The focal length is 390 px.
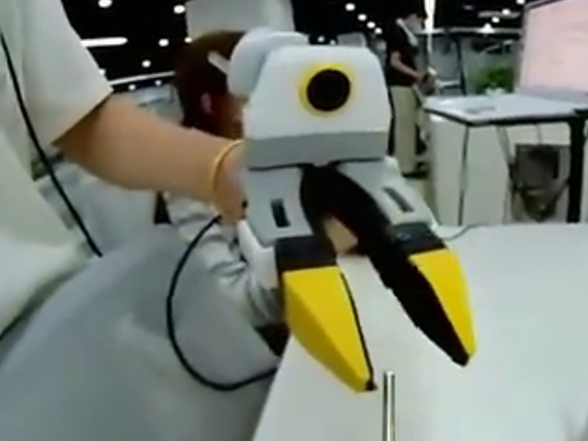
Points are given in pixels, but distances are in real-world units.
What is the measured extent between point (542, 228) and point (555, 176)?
185.4 centimetres

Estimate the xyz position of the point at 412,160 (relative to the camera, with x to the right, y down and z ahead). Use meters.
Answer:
(1.103, -0.602, 3.632)

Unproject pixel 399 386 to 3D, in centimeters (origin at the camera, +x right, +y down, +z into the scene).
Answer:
(8.0, 12.8, 27.7)

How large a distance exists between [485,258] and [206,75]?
0.537 m

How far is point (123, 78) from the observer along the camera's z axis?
477.7 cm

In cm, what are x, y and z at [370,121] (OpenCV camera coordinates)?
(3.7, -5.3, 20.0)

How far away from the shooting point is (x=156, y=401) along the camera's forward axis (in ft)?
0.878

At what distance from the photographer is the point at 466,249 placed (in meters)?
0.471

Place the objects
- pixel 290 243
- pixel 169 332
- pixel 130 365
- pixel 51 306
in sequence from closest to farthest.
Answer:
pixel 290 243
pixel 51 306
pixel 130 365
pixel 169 332

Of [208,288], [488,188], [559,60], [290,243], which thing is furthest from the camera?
[488,188]

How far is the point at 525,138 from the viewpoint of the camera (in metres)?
1.704

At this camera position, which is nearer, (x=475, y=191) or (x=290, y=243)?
(x=290, y=243)

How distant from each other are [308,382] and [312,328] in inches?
7.81

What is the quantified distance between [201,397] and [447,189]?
1.928 meters

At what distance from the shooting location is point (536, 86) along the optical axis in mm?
684

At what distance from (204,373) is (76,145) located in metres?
0.262

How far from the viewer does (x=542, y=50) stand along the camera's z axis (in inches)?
25.91

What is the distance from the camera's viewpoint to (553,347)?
26.9cm

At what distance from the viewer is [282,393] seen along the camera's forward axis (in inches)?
11.71

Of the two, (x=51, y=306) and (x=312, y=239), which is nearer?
(x=312, y=239)

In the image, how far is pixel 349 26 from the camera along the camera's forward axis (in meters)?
5.069

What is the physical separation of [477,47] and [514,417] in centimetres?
546.8

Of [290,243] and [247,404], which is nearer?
[290,243]
